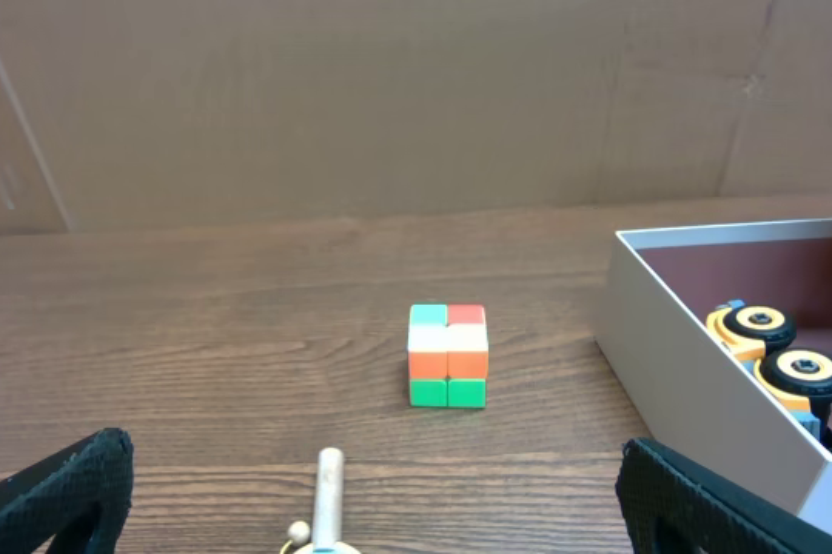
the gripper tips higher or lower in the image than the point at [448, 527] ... higher
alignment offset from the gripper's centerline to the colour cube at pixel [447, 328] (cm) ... right by 4, down by 10
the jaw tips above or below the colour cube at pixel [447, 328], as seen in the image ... below
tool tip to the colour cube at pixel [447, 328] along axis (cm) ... 20
